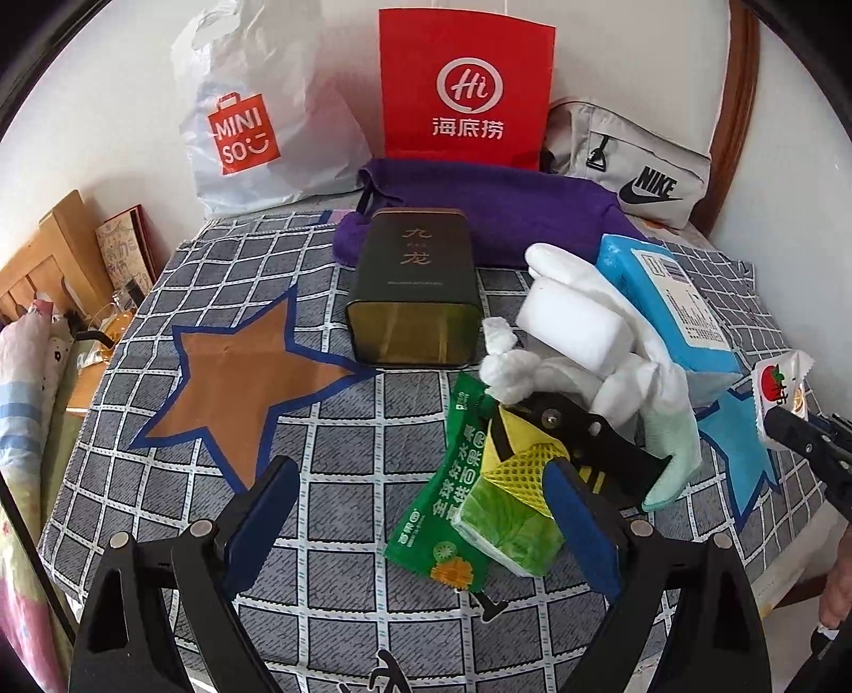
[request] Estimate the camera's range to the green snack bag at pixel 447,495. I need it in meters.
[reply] 0.169 meters
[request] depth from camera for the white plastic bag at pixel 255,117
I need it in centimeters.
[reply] 24.6 centimeters
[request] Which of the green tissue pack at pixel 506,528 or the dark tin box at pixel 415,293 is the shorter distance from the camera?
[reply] the green tissue pack
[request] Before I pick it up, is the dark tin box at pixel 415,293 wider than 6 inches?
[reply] no
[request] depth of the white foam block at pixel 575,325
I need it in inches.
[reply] 5.3 inches
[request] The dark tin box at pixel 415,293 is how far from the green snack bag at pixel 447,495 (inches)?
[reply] 4.5 inches
